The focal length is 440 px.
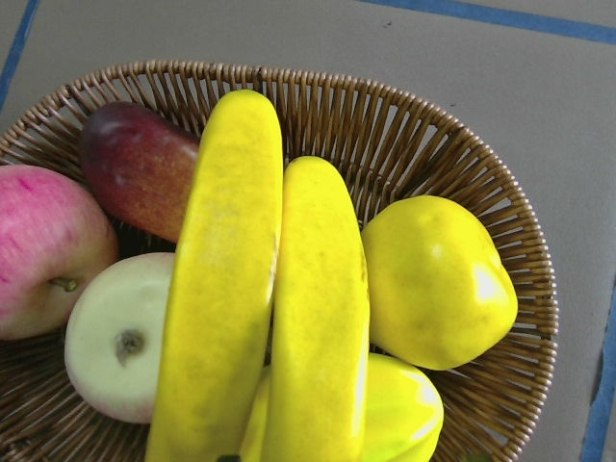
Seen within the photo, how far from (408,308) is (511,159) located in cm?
12.7

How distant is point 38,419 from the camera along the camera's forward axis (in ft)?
0.778

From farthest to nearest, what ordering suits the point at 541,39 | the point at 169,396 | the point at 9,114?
the point at 9,114 > the point at 541,39 > the point at 169,396

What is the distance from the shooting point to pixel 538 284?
205mm

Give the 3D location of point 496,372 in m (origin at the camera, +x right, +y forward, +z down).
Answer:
(0.090, 0.214, 0.069)

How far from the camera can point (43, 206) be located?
0.655ft

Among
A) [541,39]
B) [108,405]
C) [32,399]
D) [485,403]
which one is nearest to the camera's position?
[108,405]

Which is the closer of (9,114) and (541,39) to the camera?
(541,39)

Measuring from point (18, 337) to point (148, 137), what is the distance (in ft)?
0.372

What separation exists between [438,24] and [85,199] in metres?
0.223

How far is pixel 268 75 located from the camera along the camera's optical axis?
0.229 metres

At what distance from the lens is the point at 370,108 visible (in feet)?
0.749

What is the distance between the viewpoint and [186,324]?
5.66 inches

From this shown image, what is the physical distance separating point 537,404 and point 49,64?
34.9cm

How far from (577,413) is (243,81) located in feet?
0.808

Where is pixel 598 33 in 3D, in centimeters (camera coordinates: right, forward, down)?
(16.8, 25.7, -11.4)

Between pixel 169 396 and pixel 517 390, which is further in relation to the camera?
pixel 517 390

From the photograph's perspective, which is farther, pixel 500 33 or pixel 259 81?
pixel 500 33

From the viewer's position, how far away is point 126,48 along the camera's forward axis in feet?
0.960

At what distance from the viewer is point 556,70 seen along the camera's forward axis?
0.257 meters

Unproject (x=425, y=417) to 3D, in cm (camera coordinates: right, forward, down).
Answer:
(4.9, 18.5, 7.8)

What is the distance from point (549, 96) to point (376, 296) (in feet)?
0.546

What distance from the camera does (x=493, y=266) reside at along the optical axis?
0.184 meters
